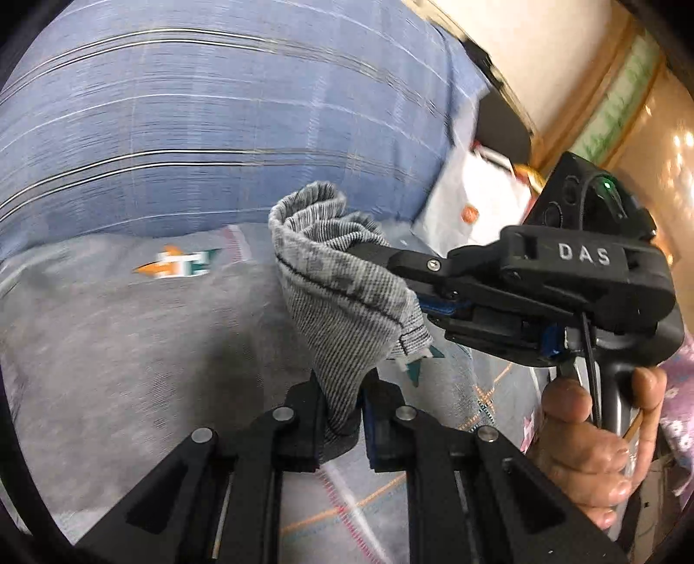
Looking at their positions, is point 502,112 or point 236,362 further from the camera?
point 502,112

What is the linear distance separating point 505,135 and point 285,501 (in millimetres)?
1014

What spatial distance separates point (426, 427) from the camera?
0.237 ft

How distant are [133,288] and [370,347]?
0.774 feet

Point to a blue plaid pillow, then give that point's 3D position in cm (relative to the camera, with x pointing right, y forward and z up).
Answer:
(195,130), at (-17.1, 22.9, 18.4)

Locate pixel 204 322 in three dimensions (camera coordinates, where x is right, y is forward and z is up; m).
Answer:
(-0.125, 0.214, -0.027)

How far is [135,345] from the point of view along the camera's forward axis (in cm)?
16.7

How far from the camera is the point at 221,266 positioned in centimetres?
27.0

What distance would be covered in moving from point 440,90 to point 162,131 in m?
0.465

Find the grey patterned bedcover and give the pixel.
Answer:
(109, 347)

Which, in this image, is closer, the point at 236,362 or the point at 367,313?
the point at 367,313

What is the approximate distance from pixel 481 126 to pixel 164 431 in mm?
857

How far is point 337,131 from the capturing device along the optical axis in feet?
1.081

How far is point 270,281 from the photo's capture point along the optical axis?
28.1 cm

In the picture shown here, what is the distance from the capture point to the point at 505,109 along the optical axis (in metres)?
0.576

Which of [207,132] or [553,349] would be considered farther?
[207,132]

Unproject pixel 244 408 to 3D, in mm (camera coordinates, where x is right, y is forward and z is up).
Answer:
(-78, 183, -91)

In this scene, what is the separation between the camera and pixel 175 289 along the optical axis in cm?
21.9

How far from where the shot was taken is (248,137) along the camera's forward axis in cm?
27.2
